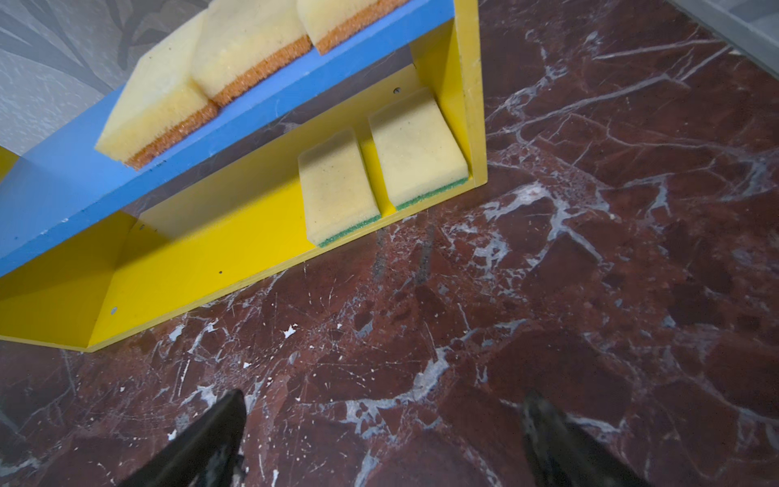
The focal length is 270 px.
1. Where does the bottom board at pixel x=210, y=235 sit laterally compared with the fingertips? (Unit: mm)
Should be 209 mm to the left.
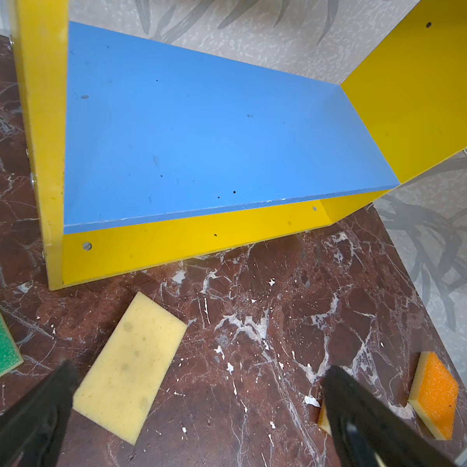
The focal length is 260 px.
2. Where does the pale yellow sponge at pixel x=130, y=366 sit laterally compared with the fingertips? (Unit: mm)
Should be 66 mm to the left.
